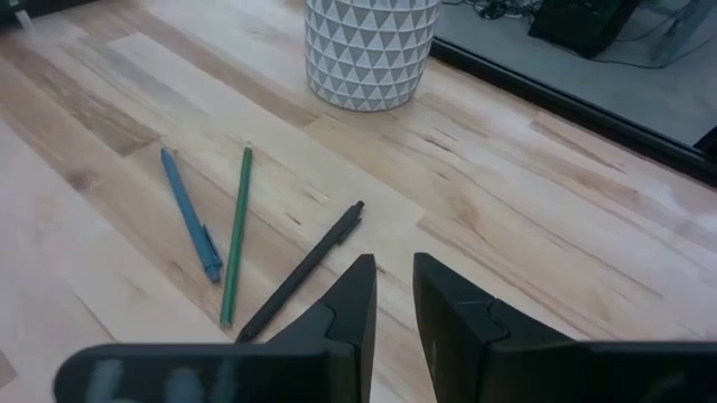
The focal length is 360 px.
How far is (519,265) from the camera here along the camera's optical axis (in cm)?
28.6

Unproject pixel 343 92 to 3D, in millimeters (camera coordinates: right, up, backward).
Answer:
(-17, 112, -372)

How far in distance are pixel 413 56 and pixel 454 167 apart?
0.12 meters

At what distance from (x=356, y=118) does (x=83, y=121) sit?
26.2 centimetres

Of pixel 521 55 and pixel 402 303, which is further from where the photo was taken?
pixel 521 55

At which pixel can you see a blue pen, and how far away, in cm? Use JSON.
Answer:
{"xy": [188, 218], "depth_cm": 27.9}

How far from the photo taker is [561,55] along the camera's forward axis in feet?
7.92

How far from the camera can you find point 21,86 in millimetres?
363

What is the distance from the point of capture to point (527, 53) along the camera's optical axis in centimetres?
238.2

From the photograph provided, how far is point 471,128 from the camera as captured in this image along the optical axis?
393 millimetres

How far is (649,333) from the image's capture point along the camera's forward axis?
0.26 metres

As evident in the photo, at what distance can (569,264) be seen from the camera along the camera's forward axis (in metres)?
0.29

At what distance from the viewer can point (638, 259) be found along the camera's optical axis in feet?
0.99

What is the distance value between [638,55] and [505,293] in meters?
3.10

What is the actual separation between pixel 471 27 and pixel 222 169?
2.70 m

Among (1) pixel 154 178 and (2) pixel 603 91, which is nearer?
(1) pixel 154 178

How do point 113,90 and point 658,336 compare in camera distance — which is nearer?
point 658,336

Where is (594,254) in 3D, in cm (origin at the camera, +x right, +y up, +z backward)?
(19.5, -4.4, -30.1)
